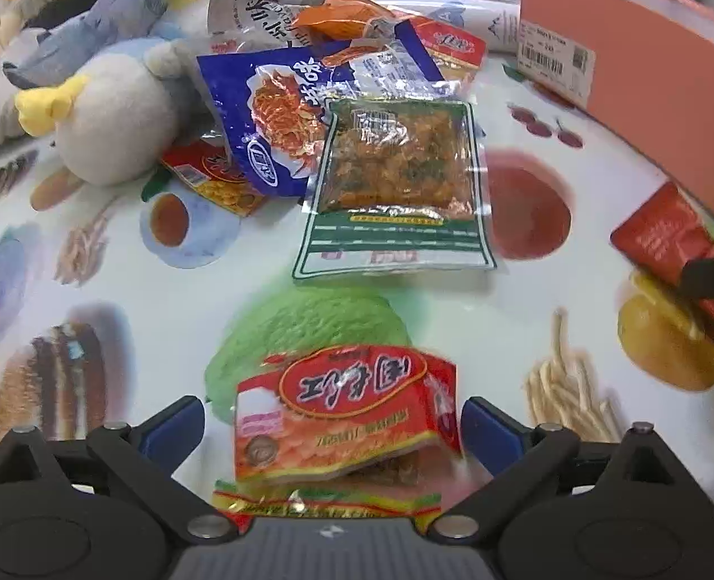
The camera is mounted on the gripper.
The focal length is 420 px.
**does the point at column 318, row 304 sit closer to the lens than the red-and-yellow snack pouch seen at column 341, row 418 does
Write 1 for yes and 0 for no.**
0

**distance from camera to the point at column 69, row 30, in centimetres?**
21.5 cm

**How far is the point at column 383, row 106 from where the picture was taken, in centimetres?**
25.9 cm

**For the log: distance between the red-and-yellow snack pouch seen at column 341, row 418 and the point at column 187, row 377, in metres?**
0.081 m

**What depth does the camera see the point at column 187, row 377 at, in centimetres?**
18.0 cm

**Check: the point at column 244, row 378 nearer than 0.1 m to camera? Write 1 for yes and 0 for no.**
0

